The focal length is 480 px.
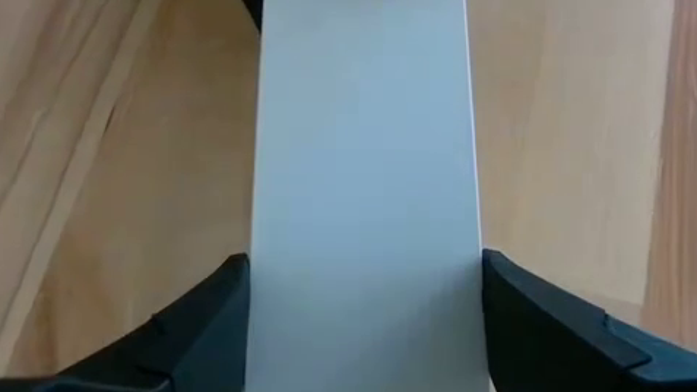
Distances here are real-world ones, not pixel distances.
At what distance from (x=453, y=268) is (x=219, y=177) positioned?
7.6cm

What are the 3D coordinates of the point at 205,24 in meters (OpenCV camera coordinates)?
(-0.046, -0.054, 0.149)

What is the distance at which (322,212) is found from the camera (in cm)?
10.0

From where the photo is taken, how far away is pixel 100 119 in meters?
0.139

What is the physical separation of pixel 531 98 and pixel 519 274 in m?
0.080

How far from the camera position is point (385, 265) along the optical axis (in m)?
0.098

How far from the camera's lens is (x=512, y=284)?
87 millimetres

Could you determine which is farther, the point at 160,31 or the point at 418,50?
the point at 160,31

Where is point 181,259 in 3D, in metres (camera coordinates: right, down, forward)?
(-0.048, 0.018, 0.135)

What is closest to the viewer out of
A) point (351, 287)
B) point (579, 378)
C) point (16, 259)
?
point (579, 378)

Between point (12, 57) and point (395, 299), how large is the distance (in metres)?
0.133

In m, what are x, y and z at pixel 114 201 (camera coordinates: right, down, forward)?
(-0.068, 0.002, 0.135)

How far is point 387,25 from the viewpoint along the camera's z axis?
115 mm

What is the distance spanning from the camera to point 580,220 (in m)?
0.148

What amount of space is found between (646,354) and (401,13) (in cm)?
8.8

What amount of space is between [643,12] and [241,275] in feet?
0.529

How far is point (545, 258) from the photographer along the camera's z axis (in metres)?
0.144

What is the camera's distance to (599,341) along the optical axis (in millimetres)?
67

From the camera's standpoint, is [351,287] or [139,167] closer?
[351,287]

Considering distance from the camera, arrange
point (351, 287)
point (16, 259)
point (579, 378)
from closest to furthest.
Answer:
point (579, 378)
point (351, 287)
point (16, 259)

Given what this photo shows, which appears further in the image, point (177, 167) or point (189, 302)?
point (177, 167)

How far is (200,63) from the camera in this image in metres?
0.147

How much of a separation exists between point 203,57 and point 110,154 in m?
0.041
